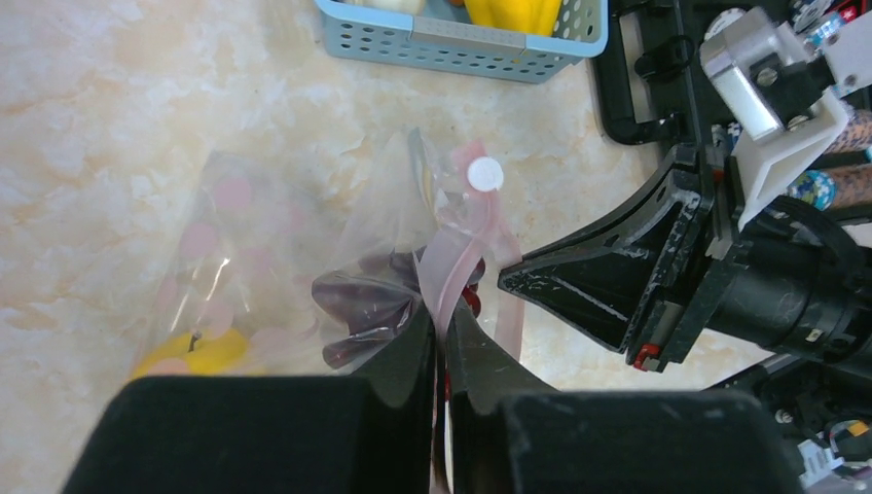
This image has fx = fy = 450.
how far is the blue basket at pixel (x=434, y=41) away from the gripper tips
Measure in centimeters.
22.0 cm
